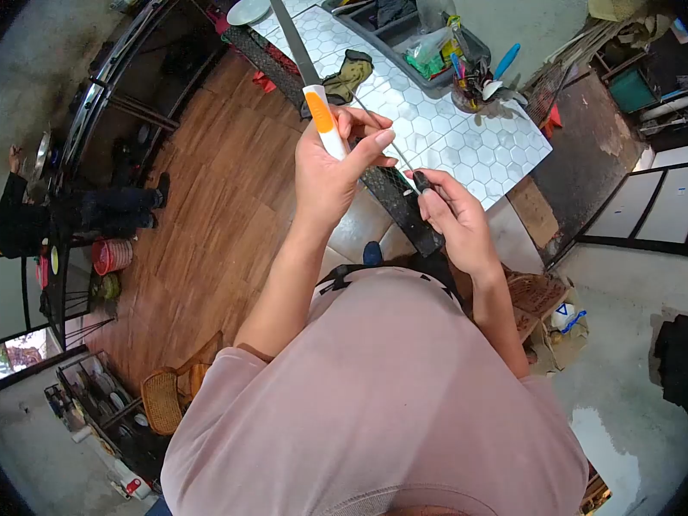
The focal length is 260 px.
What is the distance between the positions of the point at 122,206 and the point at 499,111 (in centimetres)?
236.0

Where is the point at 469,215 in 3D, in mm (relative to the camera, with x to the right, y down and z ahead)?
(138, -46, 266)

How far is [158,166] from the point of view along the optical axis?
1488 mm

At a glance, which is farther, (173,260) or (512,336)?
(173,260)

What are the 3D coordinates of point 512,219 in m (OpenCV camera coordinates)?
(0.949, -0.211, 1.258)

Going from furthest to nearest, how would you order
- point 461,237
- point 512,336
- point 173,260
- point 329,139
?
point 173,260 > point 512,336 > point 461,237 > point 329,139

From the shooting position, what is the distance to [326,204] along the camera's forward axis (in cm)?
24.5

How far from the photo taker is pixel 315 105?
0.21m

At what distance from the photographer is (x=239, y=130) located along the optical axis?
1471 mm

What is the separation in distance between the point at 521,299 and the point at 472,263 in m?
0.81

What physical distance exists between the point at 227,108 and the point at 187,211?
76.1 cm

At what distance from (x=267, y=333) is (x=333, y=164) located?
0.755ft

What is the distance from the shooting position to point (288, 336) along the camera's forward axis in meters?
0.34

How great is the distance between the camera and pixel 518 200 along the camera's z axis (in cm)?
124.2

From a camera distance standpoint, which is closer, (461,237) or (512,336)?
(461,237)

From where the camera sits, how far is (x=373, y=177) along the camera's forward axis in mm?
708

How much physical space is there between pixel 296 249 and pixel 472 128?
67.3 centimetres

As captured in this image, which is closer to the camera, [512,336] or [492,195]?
[512,336]

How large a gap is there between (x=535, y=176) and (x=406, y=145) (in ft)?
3.63

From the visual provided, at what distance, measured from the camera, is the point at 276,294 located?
30.4cm

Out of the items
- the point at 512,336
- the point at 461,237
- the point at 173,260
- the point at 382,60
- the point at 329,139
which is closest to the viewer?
the point at 329,139

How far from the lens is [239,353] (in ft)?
1.02

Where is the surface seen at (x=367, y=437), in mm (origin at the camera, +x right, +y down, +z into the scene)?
(18, 139, 169)
